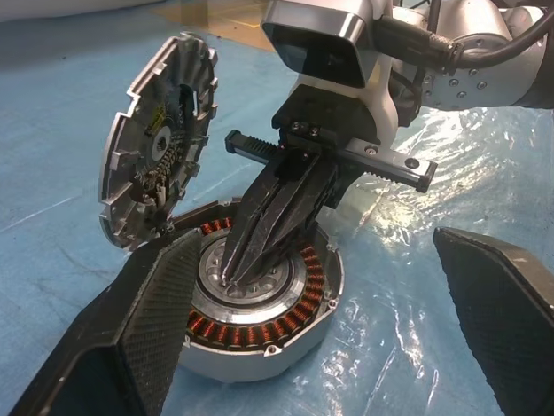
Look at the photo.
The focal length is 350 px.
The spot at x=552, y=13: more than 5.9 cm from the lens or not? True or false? True
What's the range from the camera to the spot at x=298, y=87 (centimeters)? That's 18.4 cm.
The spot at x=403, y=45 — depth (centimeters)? Its depth is about 13.0 cm.
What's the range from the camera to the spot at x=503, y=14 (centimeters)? I'd say 20.1 cm.
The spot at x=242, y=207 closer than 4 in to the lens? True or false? False
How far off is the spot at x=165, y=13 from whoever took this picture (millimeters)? Approximately 682 mm.
